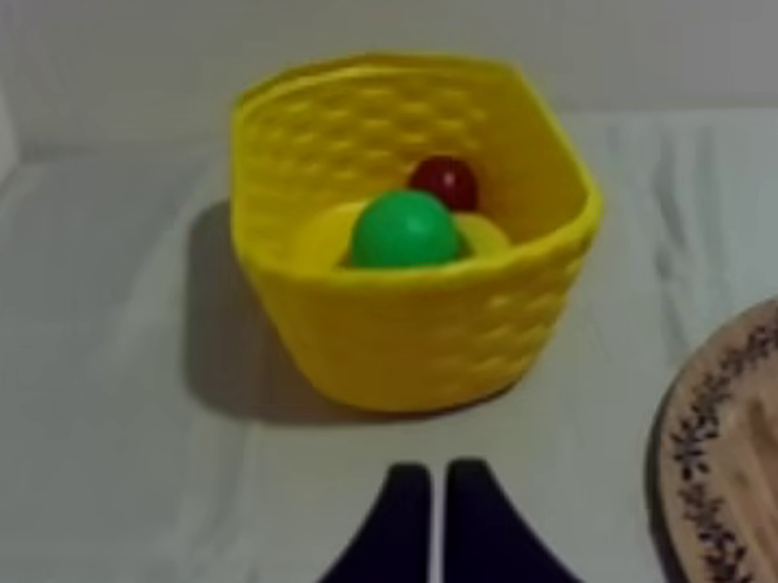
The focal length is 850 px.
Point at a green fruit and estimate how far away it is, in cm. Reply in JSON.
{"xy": [405, 236], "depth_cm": 50.4}
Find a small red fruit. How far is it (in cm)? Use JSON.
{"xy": [444, 179], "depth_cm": 57.3}
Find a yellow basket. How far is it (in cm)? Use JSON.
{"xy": [409, 338], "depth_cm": 42.4}
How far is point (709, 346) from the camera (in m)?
0.48
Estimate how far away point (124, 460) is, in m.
0.46
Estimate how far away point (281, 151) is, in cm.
55.9
